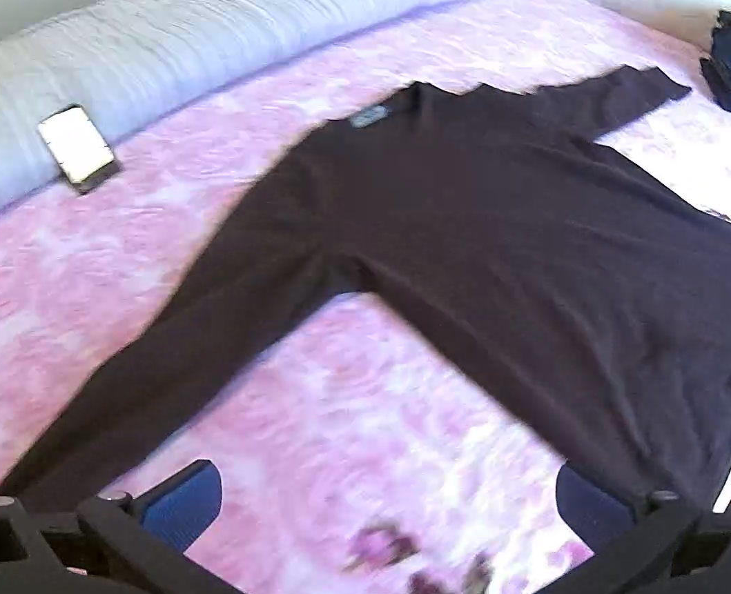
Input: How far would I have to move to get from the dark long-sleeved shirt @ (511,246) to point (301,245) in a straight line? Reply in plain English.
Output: My estimate is 23.8 centimeters.
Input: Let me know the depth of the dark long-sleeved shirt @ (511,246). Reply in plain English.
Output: Roughly 55.9 centimeters from the viewpoint.
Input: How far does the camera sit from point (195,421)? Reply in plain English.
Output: 45.0 centimeters.
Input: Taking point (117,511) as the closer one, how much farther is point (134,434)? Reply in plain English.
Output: Roughly 35.5 centimeters.
